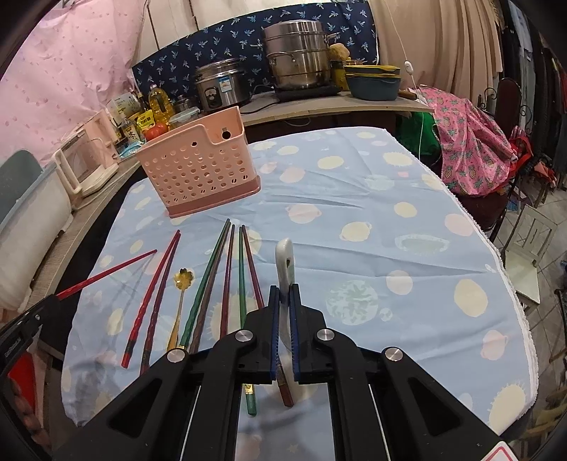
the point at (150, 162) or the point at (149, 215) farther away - the point at (149, 215)
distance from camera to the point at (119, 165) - 63.5 cm
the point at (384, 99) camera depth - 66.1 cm
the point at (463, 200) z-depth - 64.5 cm
